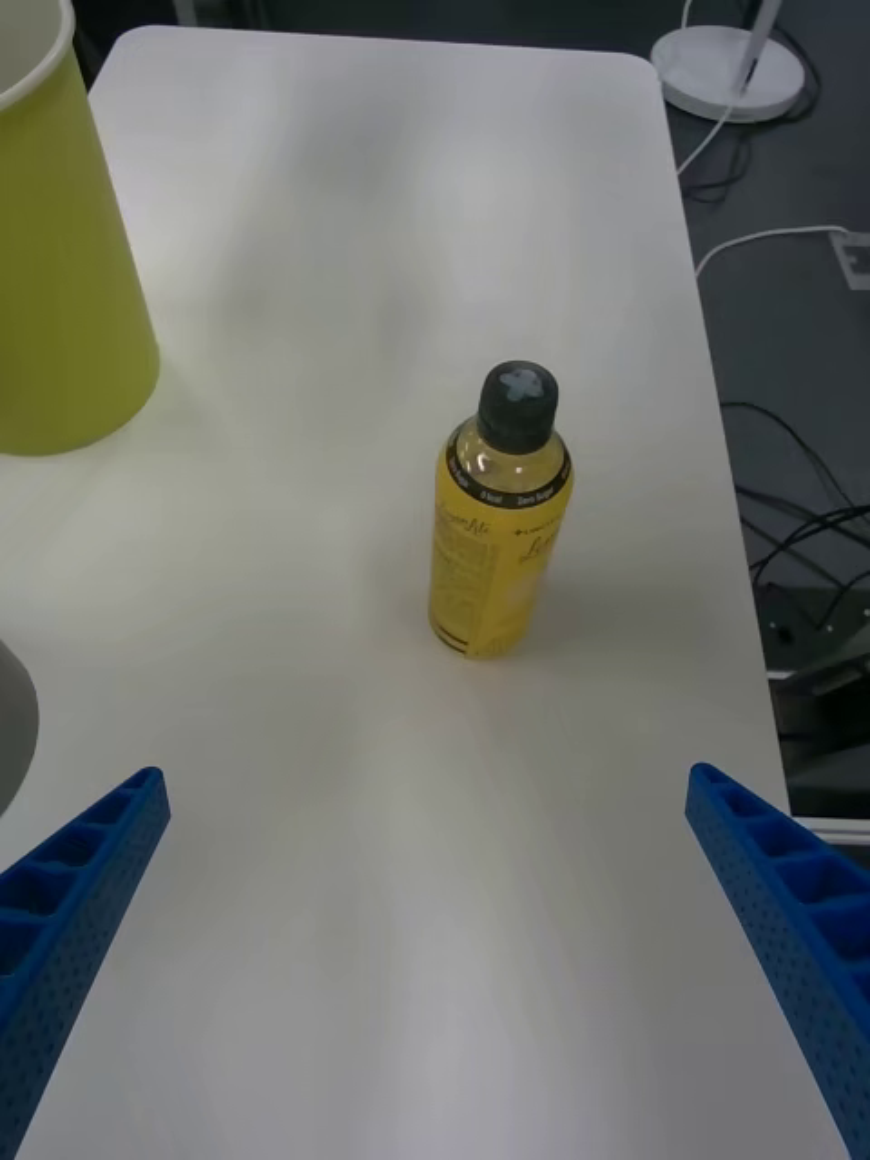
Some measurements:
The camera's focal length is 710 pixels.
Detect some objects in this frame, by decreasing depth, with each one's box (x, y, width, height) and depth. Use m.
- white lamp base: [651, 25, 154, 98], 2.106 m
- black cable: [682, 4, 141, 201], 1.919 m
- black cable: [720, 401, 136, 107], 1.476 m
- black cable: [734, 484, 136, 65], 1.425 m
- black cable: [750, 504, 120, 83], 1.380 m
- yellow-green cup: [0, 0, 160, 455], 0.458 m
- yellow bottle: [430, 361, 143, 297], 0.298 m

